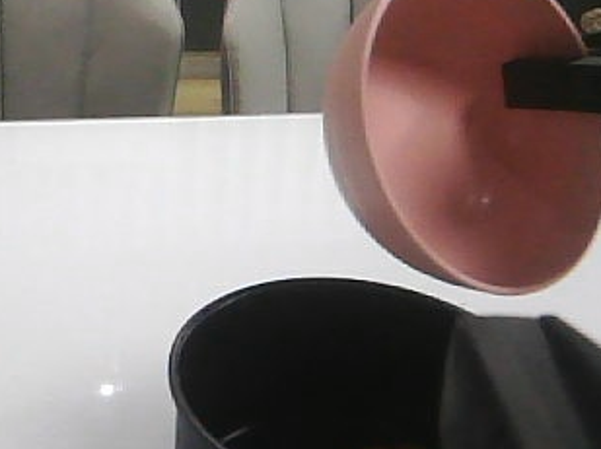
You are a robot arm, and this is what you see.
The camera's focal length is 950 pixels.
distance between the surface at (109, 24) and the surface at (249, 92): 22.1 centimetres.
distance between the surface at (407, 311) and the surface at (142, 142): 47.3 centimetres.
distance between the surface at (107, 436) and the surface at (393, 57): 25.1 centimetres.
